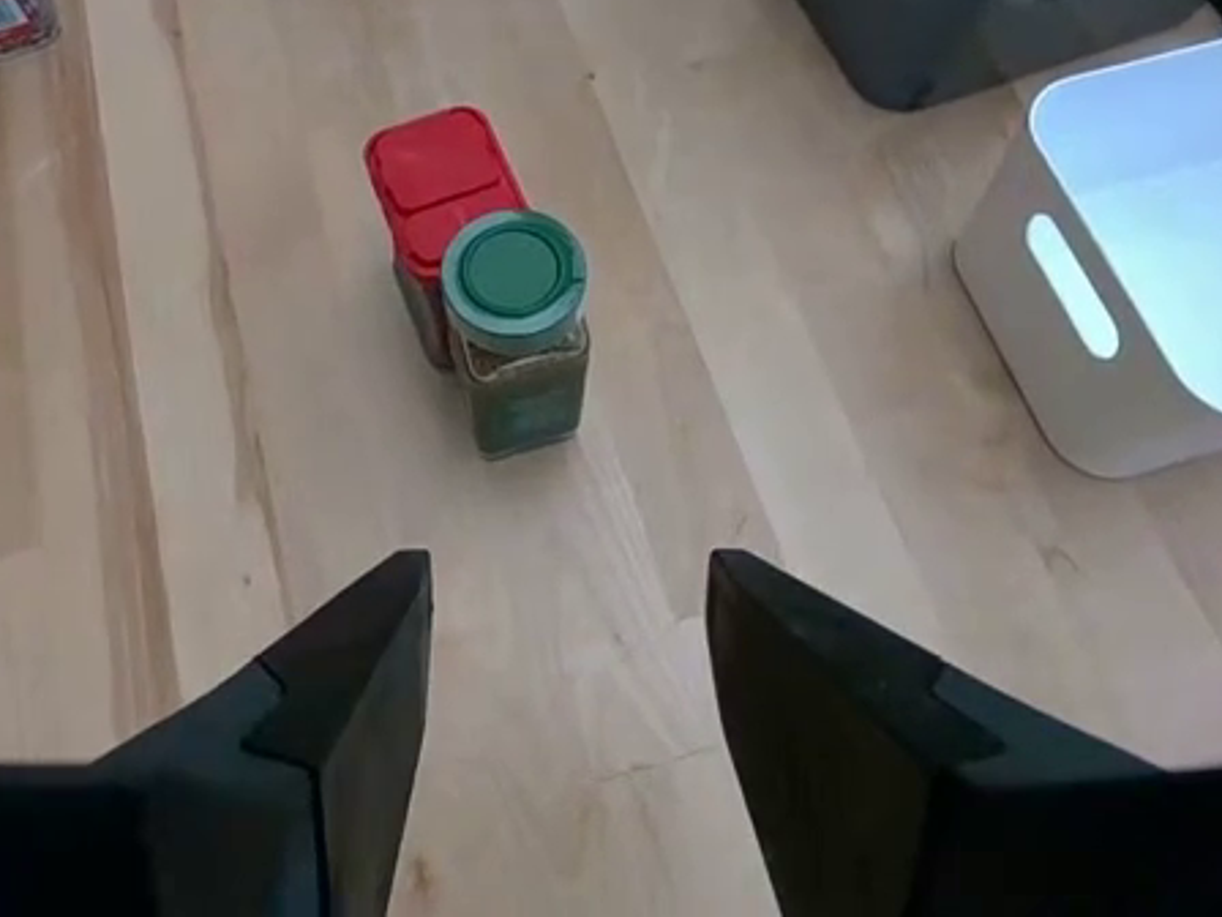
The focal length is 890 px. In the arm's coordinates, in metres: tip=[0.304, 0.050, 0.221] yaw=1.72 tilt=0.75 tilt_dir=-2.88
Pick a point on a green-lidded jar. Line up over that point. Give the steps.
Green-lidded jar: pixel (514, 260)
Where the gripper would land: (582, 716)
Gap right in the image: about -0.014 m
Gap up in the image: about 0.126 m
Image right, in the arm's axes = (cos(yaw), sin(yaw)) = (cos(1.72), sin(1.72)) = (-0.149, 0.989)
Image up, in the arm's axes = (-sin(yaw), cos(yaw)) = (-0.989, -0.149)
Move = gap right * image right + gap up * image up = -0.014 * (-0.149, 0.989) + 0.126 * (-0.989, -0.149) = (-0.123, -0.033) m
Target = tip + move = (0.304, 0.050) + (-0.123, -0.033) = (0.181, 0.017) m
Length of the move = sqrt((-0.123)^2 + (-0.033)^2) = 0.127 m
Lined up already (within 0.02 m)? 0.127 >= 0.02, so no
